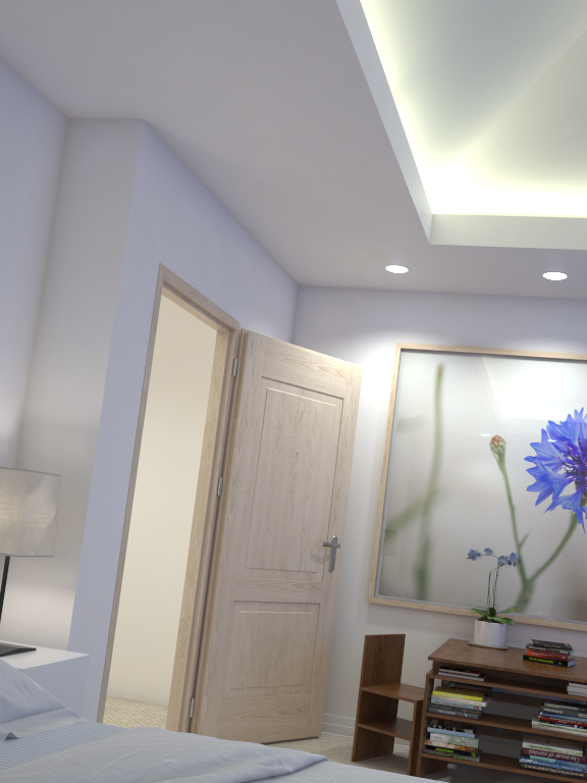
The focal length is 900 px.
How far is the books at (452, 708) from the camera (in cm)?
401.7
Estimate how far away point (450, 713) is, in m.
4.008
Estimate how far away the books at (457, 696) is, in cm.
403.0
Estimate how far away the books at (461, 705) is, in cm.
402.5
